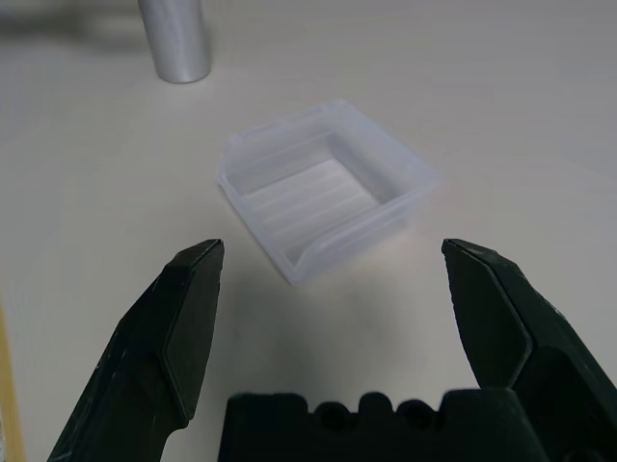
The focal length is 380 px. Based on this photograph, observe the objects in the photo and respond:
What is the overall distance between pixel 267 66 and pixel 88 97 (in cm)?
19.0

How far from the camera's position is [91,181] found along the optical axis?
303 millimetres

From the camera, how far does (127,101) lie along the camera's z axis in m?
0.38

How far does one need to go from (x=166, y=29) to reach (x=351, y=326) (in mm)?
312

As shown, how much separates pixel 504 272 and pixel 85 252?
25.5 centimetres

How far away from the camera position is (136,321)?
0.269 feet

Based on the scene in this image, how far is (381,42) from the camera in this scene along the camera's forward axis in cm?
47.6

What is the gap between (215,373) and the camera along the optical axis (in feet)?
0.68

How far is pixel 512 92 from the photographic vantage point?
0.41m

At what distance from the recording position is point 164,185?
302mm

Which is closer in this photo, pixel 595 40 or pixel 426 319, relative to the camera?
pixel 426 319

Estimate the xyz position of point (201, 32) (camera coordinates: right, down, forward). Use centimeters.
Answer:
(-9.7, -19.4, 37.1)

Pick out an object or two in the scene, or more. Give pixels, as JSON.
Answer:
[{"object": "clear ridged box", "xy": [323, 192]}]

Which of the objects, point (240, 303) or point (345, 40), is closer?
point (240, 303)

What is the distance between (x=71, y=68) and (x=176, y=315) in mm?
454

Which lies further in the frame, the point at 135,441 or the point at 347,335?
the point at 347,335

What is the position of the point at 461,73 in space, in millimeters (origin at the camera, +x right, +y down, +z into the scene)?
(182, -178, 430)

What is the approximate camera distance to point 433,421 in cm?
6.0
